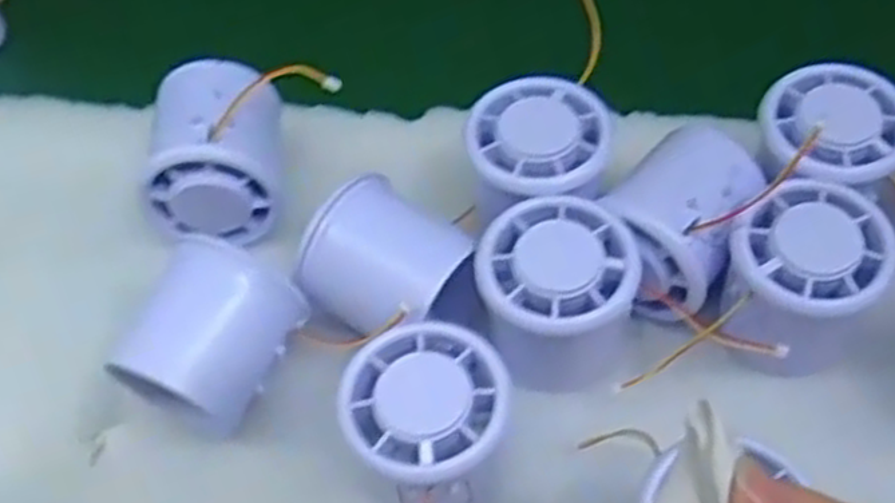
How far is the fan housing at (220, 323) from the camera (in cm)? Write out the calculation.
Endpoints: (257, 256), (166, 406)
Real size ≈ 6.4 cm
Size in pixels = √((257 − 166)² + (406 − 256)²) = 175 px
Focal length ≈ 970 px
Depth = focal length × real size ÷ size in pixels = 970 × 6.4 ÷ 175 = 35.5 cm
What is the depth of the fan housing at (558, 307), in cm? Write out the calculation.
Endpoints: (557, 197), (557, 393)
Real size ≈ 7.3 cm
Size in pixels = 393 − 197 = 196 px
Depth = focal length × real size ÷ size in pixels = 970 × 7.3 ÷ 196 = 36.1 cm
